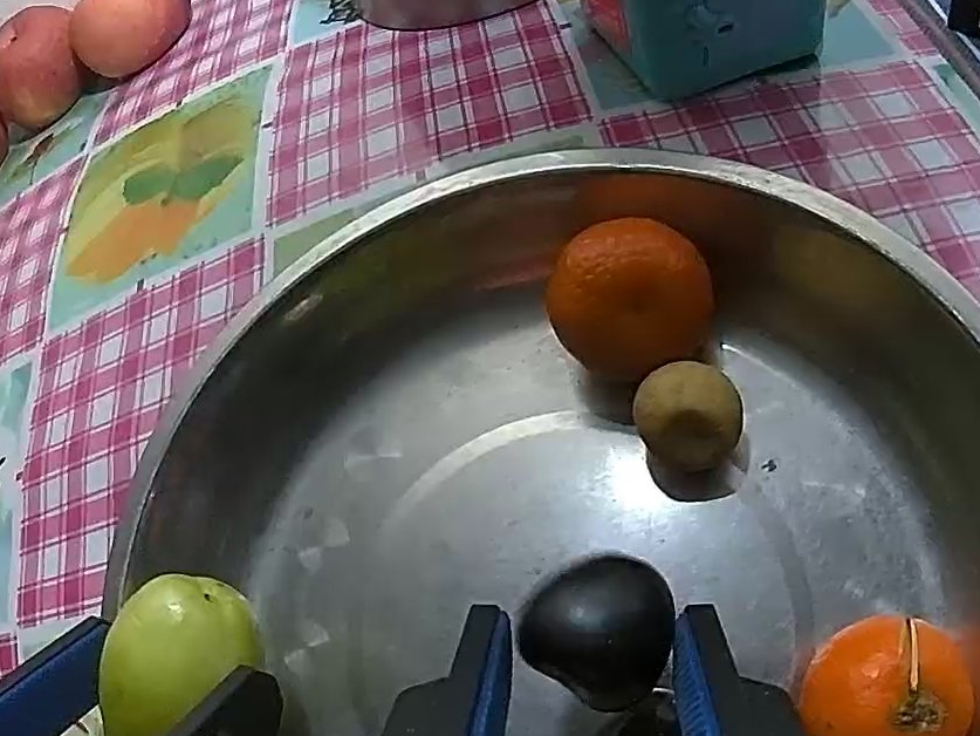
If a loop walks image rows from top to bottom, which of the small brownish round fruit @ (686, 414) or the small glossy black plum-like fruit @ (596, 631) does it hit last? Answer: The small glossy black plum-like fruit
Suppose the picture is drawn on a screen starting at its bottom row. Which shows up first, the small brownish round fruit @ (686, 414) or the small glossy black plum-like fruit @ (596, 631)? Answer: The small glossy black plum-like fruit
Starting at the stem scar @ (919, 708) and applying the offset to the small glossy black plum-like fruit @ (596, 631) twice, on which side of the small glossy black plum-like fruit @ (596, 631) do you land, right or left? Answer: Left
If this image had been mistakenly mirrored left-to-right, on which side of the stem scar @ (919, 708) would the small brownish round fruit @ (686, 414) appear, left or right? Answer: Right
